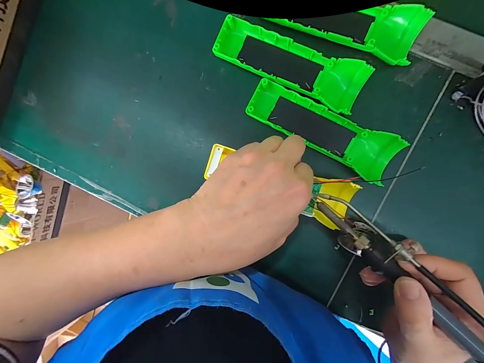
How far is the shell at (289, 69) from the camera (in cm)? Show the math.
Edge pixels: (219, 30), (359, 91)
Actual span ≈ 16.4 cm
Apparent span = √((359 - 219)² + (91 - 30)²) = 153 px
Focal length ≈ 220 px
Distance = focal length · actual span / apparent span = 220 · 16.4 / 153 = 23.6 cm
